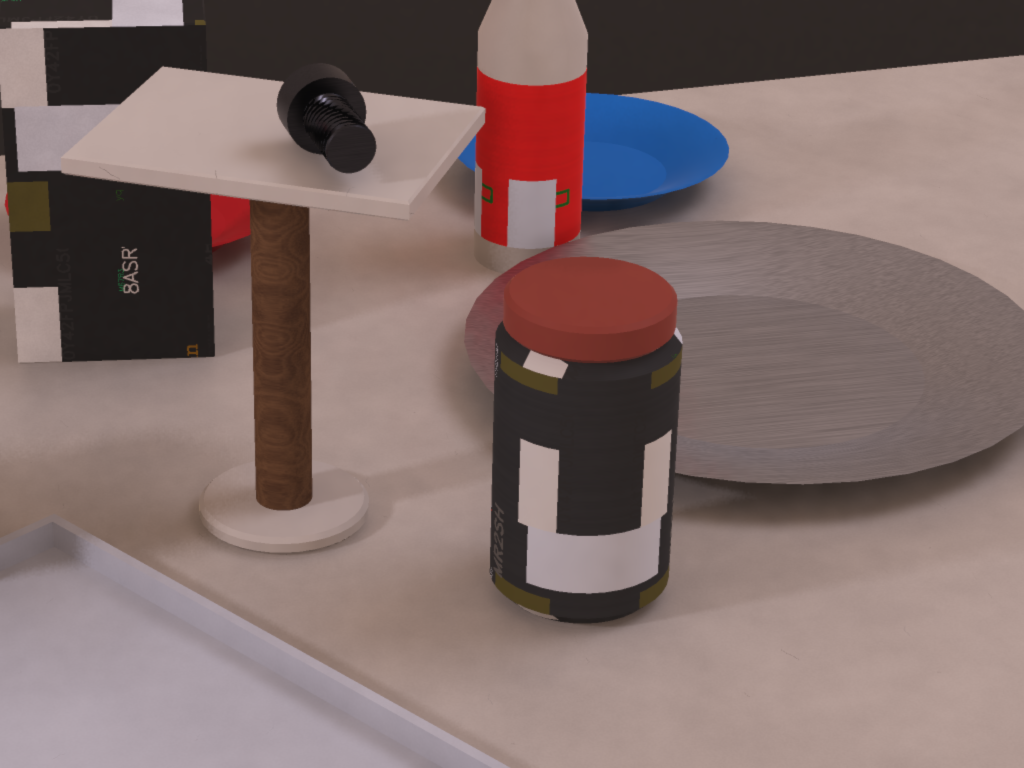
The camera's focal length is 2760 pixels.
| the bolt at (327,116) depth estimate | 40.2 inches |
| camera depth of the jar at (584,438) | 40.6 inches |
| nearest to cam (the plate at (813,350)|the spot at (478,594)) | the spot at (478,594) |
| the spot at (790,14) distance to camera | 146.6 inches |
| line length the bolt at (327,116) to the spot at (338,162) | 0.8 inches |
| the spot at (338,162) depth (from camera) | 39.8 inches |
